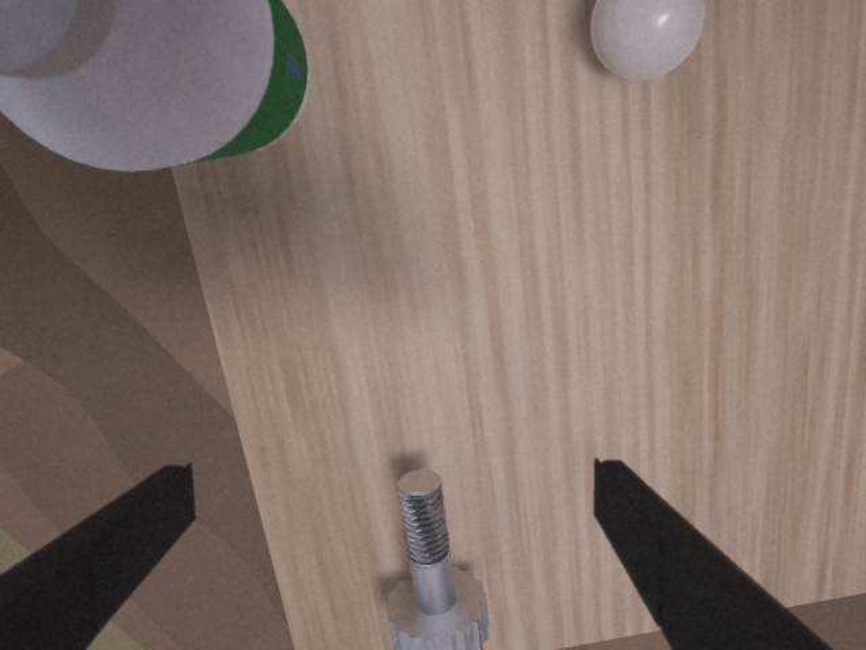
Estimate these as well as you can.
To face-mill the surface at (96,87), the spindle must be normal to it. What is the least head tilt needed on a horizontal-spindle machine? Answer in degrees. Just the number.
30
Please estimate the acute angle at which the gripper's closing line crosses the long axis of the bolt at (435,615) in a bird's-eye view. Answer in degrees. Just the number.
84
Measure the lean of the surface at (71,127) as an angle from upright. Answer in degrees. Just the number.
30
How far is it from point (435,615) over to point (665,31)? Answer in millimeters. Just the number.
257
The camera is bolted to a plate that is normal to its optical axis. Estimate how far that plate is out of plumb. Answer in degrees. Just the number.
72
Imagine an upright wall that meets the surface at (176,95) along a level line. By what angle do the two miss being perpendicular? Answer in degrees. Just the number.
60
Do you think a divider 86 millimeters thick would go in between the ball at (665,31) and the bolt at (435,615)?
Yes.
